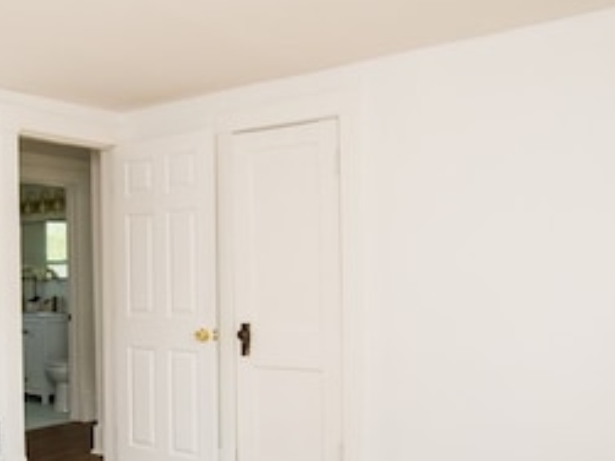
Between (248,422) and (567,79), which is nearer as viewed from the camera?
(567,79)

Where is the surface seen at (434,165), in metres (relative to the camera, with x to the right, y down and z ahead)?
(0.60, -0.31, 3.95)

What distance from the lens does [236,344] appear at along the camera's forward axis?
4.46 metres

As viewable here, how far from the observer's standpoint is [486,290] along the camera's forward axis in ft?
12.5

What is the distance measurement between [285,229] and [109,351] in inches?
62.8

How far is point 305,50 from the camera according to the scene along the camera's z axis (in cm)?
386

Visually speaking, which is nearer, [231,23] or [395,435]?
[231,23]

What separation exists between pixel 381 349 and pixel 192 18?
196cm

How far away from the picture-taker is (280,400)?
4302 millimetres

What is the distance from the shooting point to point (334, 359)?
4145 millimetres

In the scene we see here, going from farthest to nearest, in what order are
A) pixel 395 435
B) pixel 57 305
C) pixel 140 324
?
pixel 57 305
pixel 140 324
pixel 395 435

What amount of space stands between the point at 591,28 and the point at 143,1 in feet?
6.54

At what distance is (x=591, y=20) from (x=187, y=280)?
8.10 ft

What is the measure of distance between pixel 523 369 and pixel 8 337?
9.00 feet

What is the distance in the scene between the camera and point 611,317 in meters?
3.55

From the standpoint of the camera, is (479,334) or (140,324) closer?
(479,334)

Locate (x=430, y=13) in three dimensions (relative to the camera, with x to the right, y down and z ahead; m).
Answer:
(0.49, -0.93, 3.46)

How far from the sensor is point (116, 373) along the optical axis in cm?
481

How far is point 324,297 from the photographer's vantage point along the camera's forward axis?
13.8 feet

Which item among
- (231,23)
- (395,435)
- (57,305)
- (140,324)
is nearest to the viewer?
(231,23)

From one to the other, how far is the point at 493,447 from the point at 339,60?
2.11m

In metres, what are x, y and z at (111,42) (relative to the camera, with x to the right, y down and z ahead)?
(-0.95, -0.90, 3.44)

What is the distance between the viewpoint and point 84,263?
242 inches
